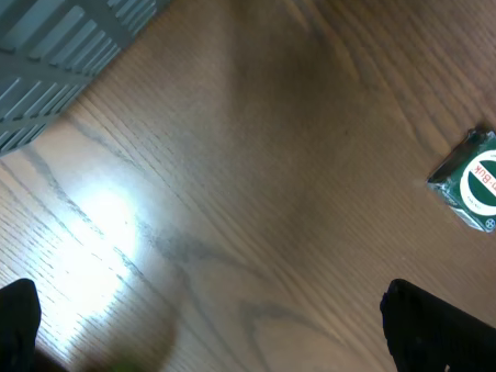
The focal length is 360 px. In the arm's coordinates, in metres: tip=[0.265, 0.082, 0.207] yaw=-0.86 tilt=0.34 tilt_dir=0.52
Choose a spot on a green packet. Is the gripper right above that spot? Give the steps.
Green packet: at (482, 180)
Where the gripper would land: (190, 184)
Offset right in the image ≈ 0.248 m
Offset up in the image ≈ 0.008 m
Image right, in the arm's axes = (cos(yaw), sin(yaw)) = (cos(-0.86), sin(-0.86)) = (0.652, -0.758)
Image up, in the arm's axes = (-sin(yaw), cos(yaw)) = (0.758, 0.652)
Move = offset right · image right + offset up · image up = 0.248 · (0.652, -0.758) + 0.008 · (0.758, 0.652) = (0.168, -0.183) m
Goal = tip + move = (0.265, 0.082) + (0.168, -0.183) = (0.433, -0.101) m
Distance to move = √(0.168² + (-0.183)²) = 0.248 m
Lined up (within 0.02 m)? 0.248 ≥ 0.02, so no
